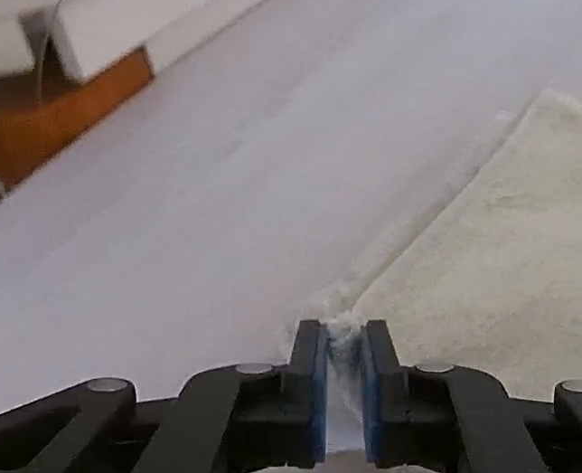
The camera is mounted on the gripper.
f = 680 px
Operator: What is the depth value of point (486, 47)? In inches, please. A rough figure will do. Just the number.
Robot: 12
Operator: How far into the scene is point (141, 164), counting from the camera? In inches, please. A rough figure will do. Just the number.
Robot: 12
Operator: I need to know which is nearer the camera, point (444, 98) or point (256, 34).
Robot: point (444, 98)
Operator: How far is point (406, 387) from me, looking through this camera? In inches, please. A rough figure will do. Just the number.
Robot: 4
